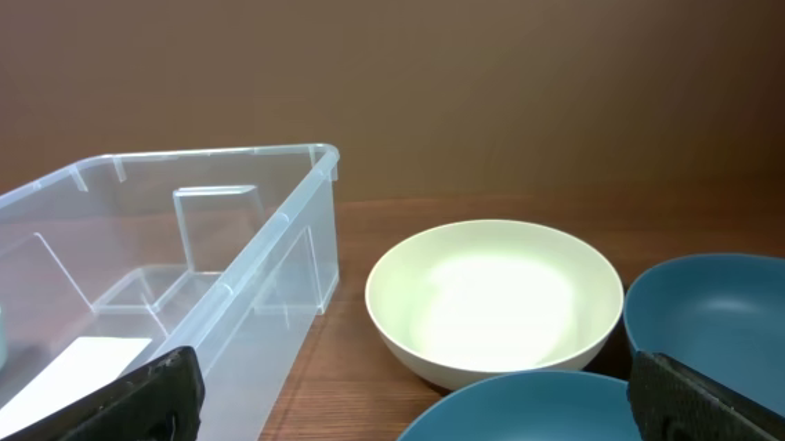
Q: Distance between end-effector fingertips and the blue bowl near (760, 318)?
A: 14.9 in
Q: Does the end effector need a leftward or rightward shift to align with the cream bowl near (496, 295)?
A: right
Q: Question for the scene: gripper goes 6 in ahead in its facing direction — is the cream bowl near (496, 295) still beyond it? Reply YES or NO.
A: YES
